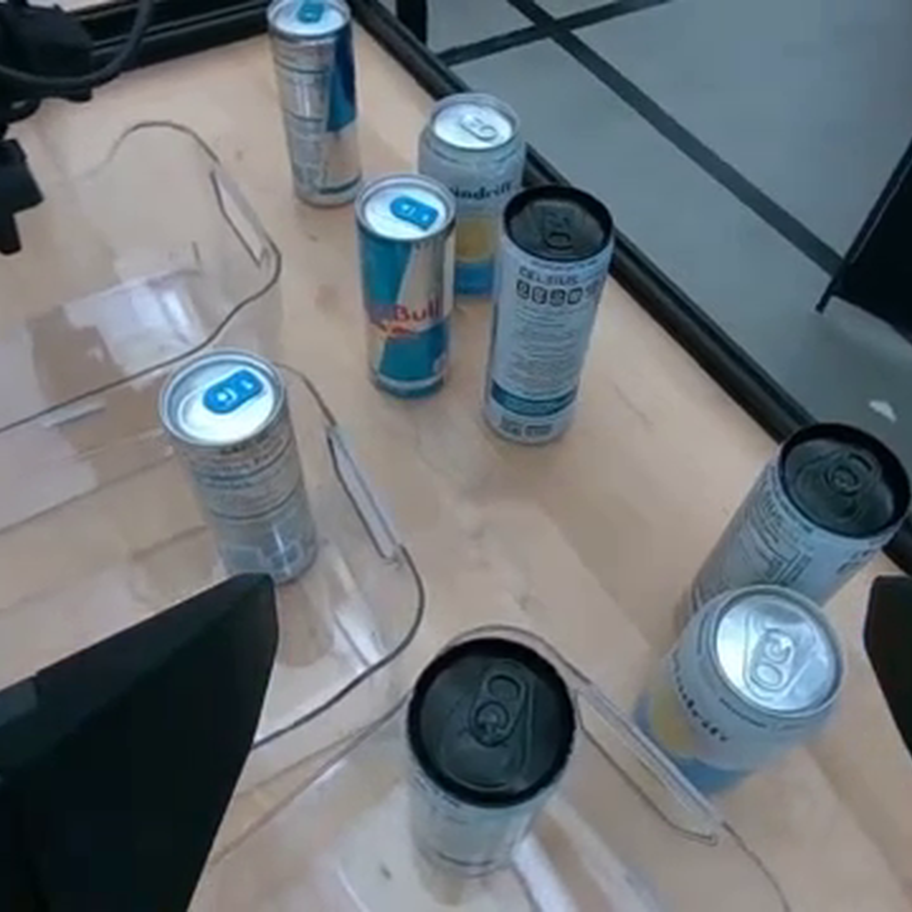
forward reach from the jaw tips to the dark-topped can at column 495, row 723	12.2 centimeters
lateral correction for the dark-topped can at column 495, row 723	left
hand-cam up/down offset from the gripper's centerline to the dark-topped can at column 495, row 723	down: 11.7 centimeters
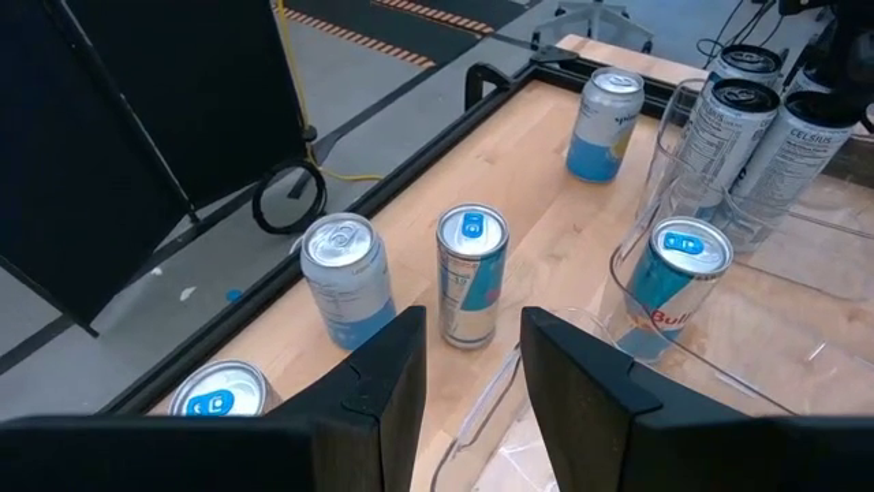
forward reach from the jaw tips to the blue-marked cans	19.8 centimeters
